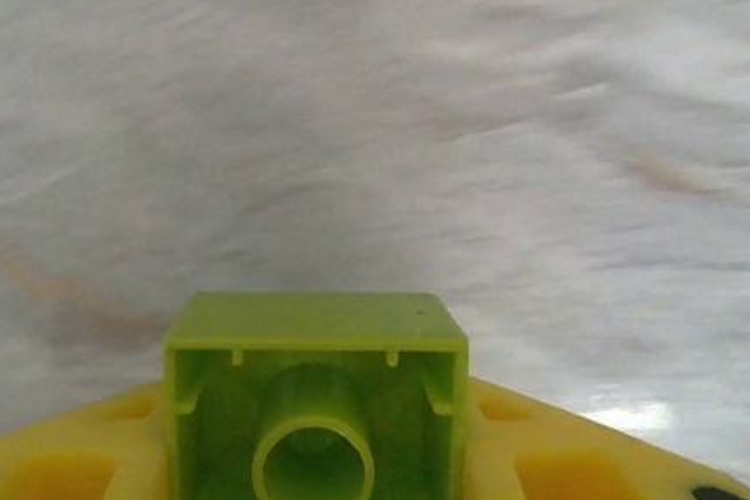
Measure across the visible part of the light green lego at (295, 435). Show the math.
Real span ≈ 3.0 cm
Edges: (169, 435), (464, 435)
Span in the image = 464 − 169 = 295 px
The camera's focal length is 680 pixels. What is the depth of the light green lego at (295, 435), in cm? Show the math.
Depth = focal length × real span / span in the image = 680 × 3.0 / 295 = 6.9 cm
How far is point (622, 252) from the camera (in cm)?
11.6
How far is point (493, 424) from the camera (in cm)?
7.5
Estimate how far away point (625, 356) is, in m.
0.116
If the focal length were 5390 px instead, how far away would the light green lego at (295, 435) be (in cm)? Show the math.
Depth = focal length × real span / span in the image = 5390 × 3.0 / 295 = 54.8 cm
